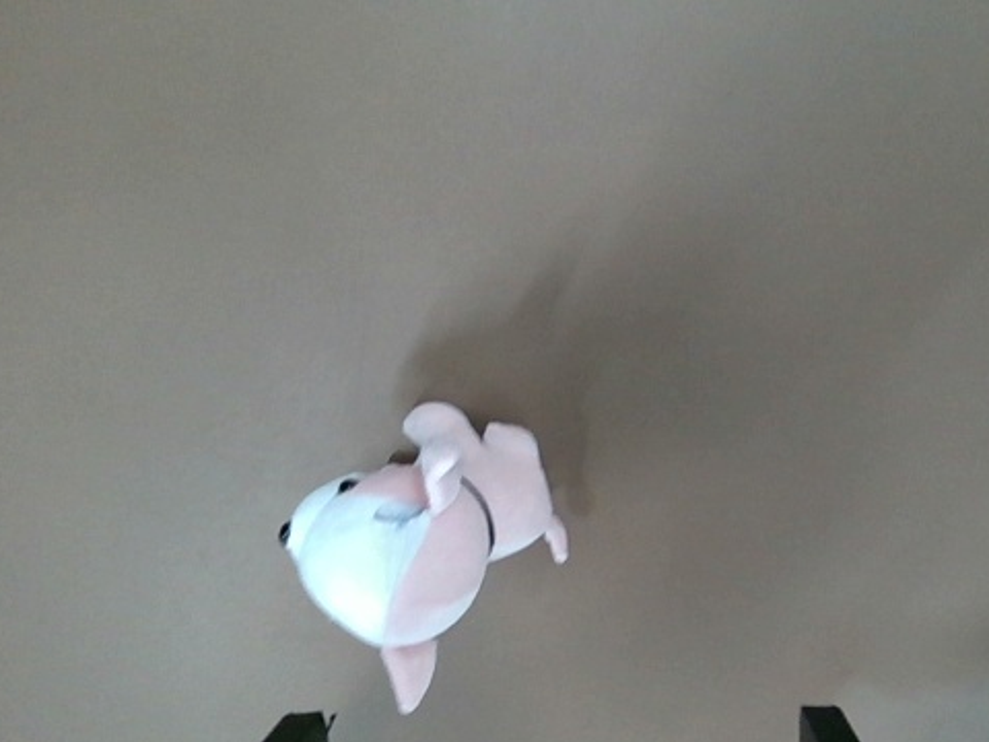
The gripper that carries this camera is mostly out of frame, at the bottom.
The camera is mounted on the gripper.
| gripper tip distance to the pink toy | 28 cm |
